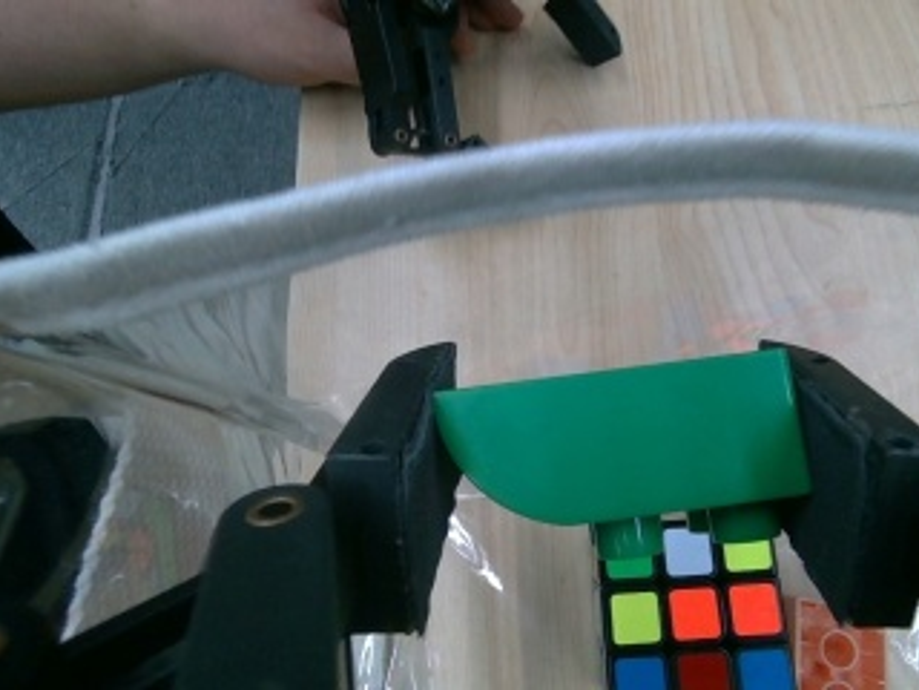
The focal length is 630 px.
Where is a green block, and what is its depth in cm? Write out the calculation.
Location: (621, 438)
Edges: (457, 465), (799, 422)
Apparent size = sqrt((799 - 457)^2 + (465 - 422)^2) = 345 px
True size ≈ 4.6 cm
Distance from the camera = focal length * true size / apparent size = 630 * 4.6 / 345 = 8.4 cm
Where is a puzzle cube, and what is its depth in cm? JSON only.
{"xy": [690, 610], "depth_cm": 18.8}
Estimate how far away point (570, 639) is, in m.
0.237
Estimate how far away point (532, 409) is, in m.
0.083
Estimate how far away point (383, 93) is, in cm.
24.4
